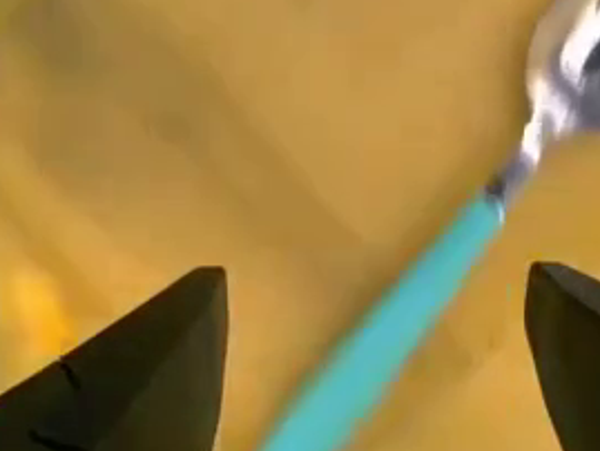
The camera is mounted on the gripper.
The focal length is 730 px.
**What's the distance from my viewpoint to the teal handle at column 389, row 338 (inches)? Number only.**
8.3

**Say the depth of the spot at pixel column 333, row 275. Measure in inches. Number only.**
8.7

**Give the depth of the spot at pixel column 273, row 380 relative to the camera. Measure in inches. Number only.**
8.9

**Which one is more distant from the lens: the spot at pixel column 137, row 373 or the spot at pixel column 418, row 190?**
spot at pixel column 418, row 190

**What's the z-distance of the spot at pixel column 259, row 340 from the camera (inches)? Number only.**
8.9

